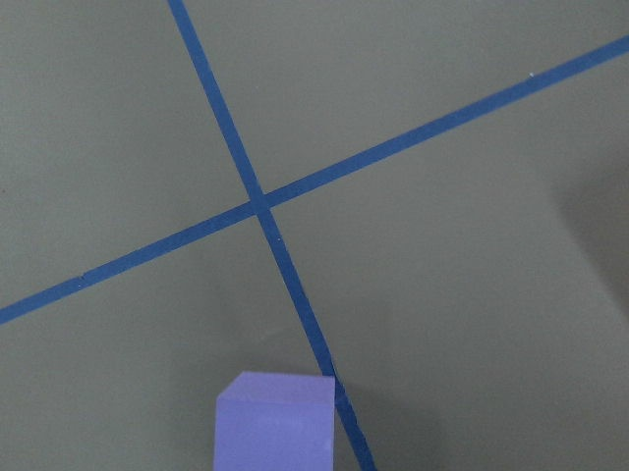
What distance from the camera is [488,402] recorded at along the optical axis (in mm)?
264

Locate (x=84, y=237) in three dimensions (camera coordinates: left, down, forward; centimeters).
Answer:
(14.3, 0.0, 28.3)

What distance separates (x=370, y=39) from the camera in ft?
0.94

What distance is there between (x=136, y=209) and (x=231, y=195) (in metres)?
0.06

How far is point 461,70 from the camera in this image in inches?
11.10

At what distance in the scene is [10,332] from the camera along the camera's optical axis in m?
0.28

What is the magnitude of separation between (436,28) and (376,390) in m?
0.22

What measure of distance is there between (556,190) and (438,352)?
120 millimetres

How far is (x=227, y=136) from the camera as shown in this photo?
28.4cm

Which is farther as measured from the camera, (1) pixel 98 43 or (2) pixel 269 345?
(1) pixel 98 43

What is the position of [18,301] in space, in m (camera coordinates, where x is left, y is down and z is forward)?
(0.183, 0.040, 0.281)

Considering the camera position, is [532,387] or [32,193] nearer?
[532,387]

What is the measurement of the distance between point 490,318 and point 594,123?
13.5 cm

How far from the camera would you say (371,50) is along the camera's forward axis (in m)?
0.28

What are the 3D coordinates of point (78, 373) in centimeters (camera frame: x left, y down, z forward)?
(14.3, 8.3, 27.6)

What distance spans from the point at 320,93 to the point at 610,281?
0.21 metres

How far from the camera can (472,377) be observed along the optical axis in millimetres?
265

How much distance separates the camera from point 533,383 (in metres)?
0.26

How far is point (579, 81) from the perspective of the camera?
0.913 feet

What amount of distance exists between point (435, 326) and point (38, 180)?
262 millimetres
